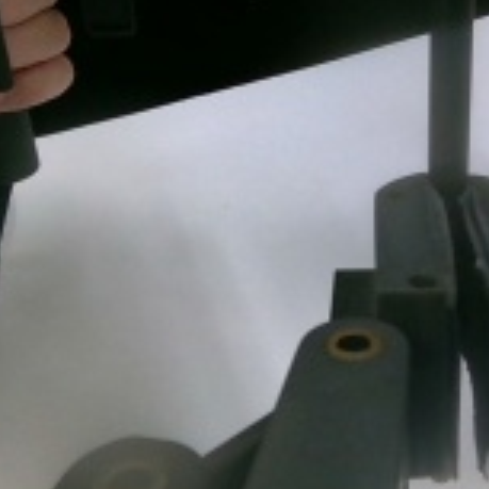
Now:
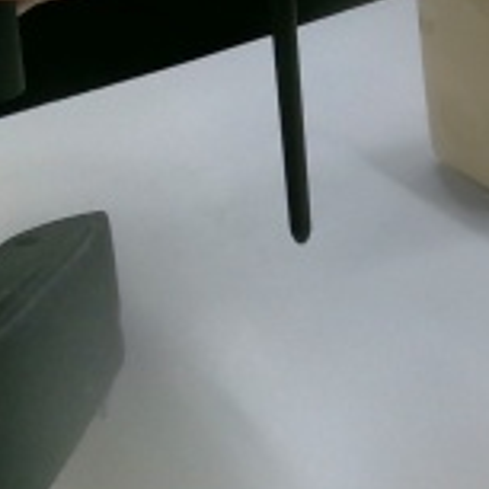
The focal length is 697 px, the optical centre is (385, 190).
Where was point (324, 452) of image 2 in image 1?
out of view
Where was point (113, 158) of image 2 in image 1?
[250, 158]
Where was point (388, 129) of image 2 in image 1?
out of view
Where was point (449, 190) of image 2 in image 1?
out of view
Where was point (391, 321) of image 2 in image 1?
out of view
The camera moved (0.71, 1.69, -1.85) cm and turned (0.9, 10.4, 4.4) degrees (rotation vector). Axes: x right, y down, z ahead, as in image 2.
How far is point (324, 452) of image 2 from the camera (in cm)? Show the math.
In image 1: out of view, so can't triangulate
Estimated depth ≈ 23.7 cm
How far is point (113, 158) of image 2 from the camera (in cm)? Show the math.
In image 1: (250, 158)
Lens distortion: small
With the camera's turn undone = (250, 158) rotated by (-0.9, -10.4, -4.4) degrees = (111, 184)
Disparity in y = 184 − 158 = 26 px
Pixels from centre = 184 − 190 = -6 px
Depth = (focal length × move down − pixels from centre × move ahead) / disparity = (697 × 1.69 − (-6) × (-1.85)) / 26 = (1177.93 − 11.1) / 26 = 1166.83 / 26 = 44.9 cm
